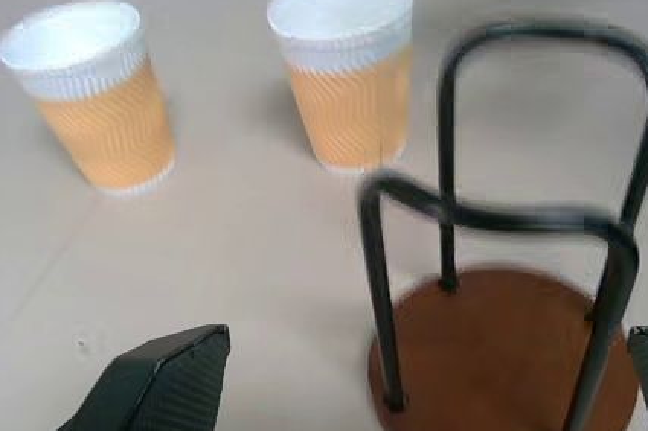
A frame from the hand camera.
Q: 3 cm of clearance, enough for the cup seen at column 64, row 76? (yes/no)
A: No.
